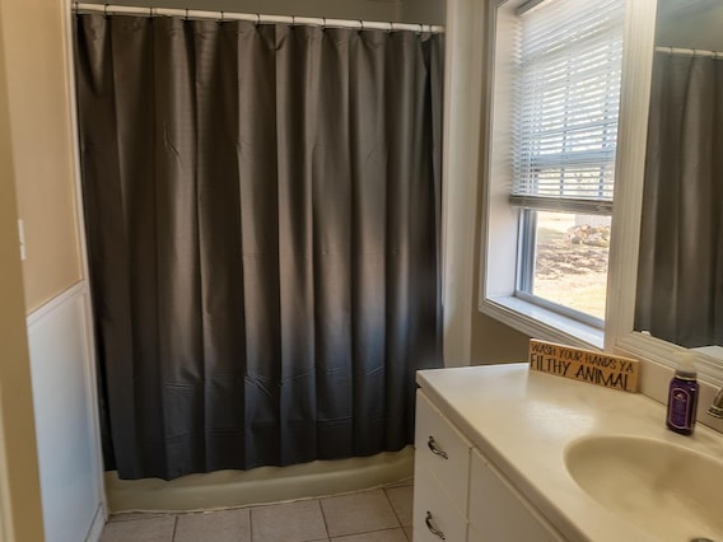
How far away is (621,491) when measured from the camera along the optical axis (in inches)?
44.6

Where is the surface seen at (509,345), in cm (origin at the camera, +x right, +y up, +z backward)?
(57, -28, -209)

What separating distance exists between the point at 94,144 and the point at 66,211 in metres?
0.29

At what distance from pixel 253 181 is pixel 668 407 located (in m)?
1.60

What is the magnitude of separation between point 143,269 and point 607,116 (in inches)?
68.3

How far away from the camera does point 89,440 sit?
6.81 ft

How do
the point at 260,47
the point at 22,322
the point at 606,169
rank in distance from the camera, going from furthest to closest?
1. the point at 260,47
2. the point at 606,169
3. the point at 22,322

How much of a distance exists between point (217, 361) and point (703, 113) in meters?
1.84

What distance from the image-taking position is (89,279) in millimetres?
2086

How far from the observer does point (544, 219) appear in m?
2.08

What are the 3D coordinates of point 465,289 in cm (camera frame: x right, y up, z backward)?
(45, -8, -237)

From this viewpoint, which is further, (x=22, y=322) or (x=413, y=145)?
(x=413, y=145)

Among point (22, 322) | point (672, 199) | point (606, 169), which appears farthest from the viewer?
point (606, 169)

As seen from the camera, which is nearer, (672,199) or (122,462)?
(672,199)

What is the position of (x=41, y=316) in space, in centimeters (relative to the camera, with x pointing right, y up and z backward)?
(-94, -13, -162)

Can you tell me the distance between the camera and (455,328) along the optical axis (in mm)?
2402

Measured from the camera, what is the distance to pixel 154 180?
2.09m

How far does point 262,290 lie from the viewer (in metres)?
2.22

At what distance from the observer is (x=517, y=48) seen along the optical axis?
2096 mm

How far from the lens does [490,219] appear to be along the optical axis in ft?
7.17

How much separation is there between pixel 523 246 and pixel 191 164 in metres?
1.34

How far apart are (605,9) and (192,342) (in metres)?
1.86

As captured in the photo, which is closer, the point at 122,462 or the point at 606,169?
the point at 606,169
